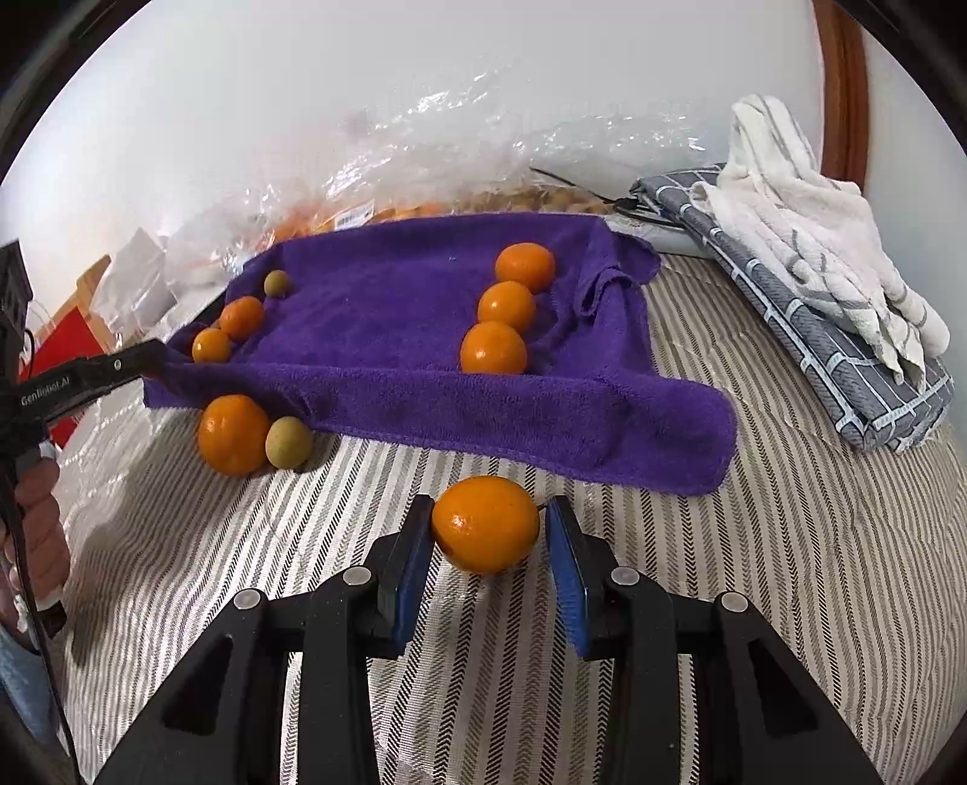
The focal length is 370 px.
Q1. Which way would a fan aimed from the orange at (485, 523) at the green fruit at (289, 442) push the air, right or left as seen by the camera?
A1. left

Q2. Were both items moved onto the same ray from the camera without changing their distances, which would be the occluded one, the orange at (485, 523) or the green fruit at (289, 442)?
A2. the green fruit

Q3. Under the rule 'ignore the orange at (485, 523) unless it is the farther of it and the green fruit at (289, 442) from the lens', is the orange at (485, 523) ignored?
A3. yes

